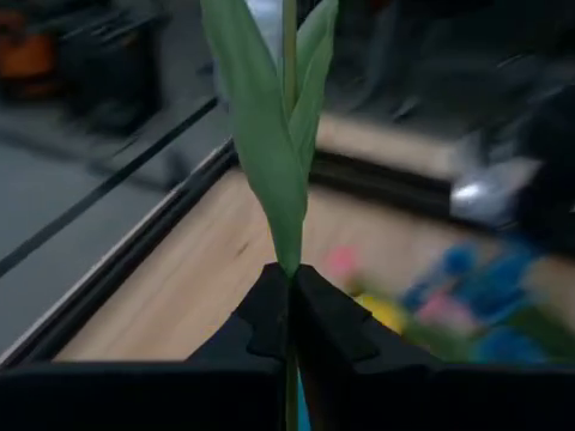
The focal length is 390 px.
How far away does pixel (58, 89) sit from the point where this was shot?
Roughly 7.5 feet
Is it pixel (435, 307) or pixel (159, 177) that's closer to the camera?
Pixel (435, 307)
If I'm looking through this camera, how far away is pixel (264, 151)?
Roughly 0.3 feet
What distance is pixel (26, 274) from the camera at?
Roughly 4.5 feet
